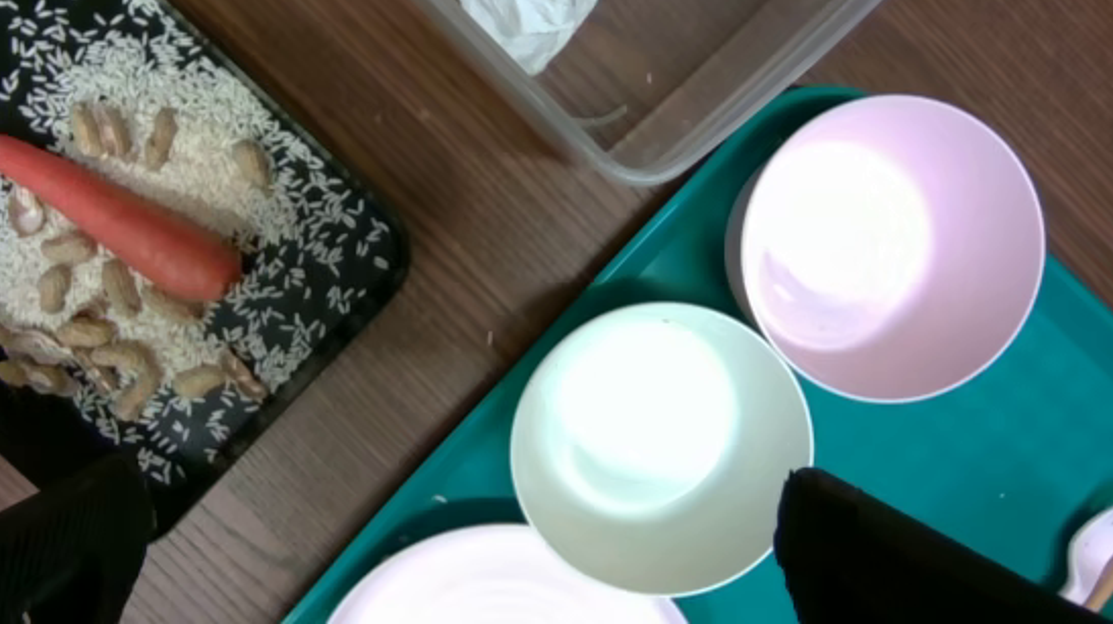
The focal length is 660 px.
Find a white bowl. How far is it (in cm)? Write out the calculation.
Position in the image: (660, 444)
Edges: (597, 577), (720, 313)
Size in pixels = √((720 − 597)² + (577 − 313)²) = 291 px
Actual size ≈ 11.8 cm
Depth = focal length × actual size / size in pixels = 660 × 11.8 / 291 = 26.8 cm
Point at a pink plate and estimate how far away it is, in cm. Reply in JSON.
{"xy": [479, 576], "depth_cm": 30.6}
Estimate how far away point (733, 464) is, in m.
0.287
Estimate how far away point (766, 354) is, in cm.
26.0
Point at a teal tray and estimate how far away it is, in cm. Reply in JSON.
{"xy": [985, 460], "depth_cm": 30.6}
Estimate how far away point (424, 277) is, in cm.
30.5
